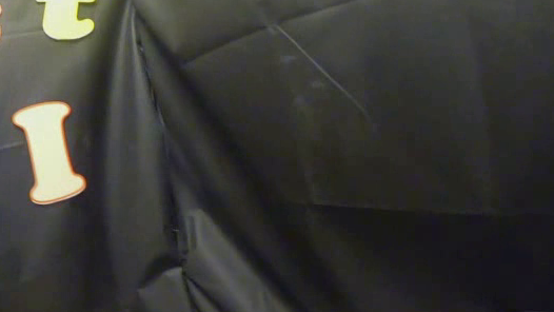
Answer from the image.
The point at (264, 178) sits 28.5 inches from the camera.
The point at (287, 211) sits 27.6 inches from the camera.
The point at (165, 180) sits 38.4 inches from the camera.
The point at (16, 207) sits 26.9 inches from the camera.
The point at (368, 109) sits 20.5 inches from the camera.
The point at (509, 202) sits 16.1 inches from the camera.
